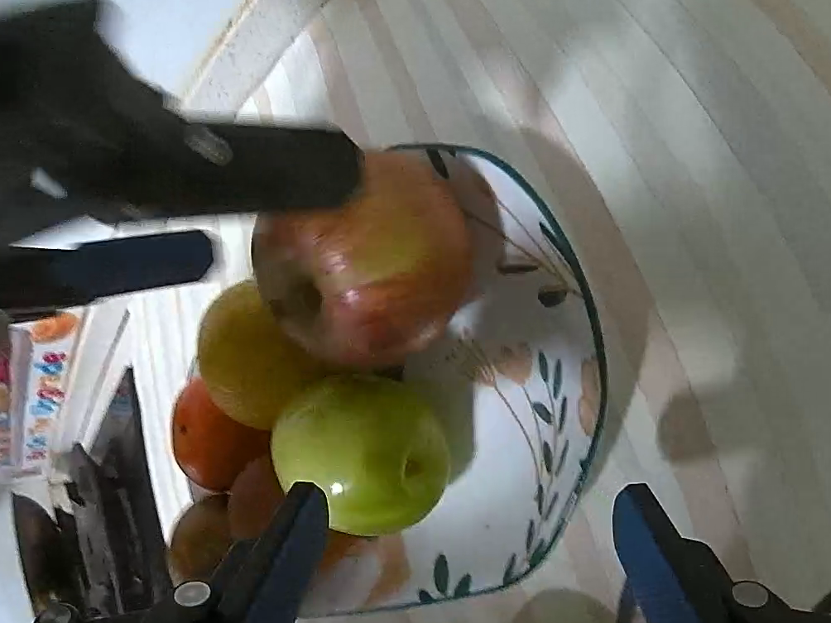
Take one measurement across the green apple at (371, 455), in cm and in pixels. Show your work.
Real size ≈ 5.4 cm
Endpoints: (297, 394), (434, 507)
Size in pixels = √((434 − 297)² + (507 − 394)²) = 178 px
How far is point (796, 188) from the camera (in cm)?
11.4
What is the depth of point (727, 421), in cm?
12.8
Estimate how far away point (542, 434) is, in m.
0.152
